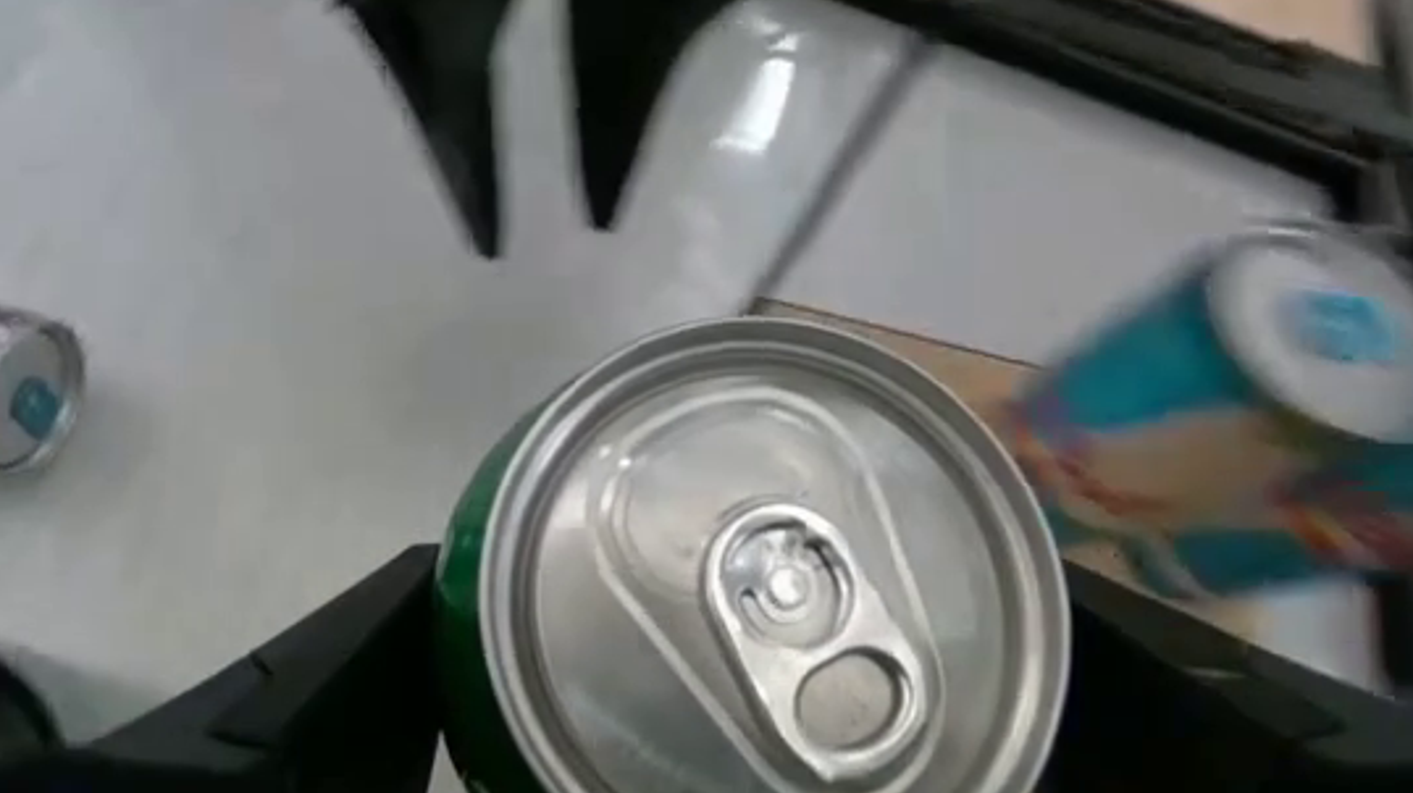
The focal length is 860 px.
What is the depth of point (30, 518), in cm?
27.7
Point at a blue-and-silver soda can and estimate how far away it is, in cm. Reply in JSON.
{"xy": [1282, 366], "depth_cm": 17.1}
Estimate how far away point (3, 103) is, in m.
0.326
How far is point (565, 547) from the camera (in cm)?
8.0
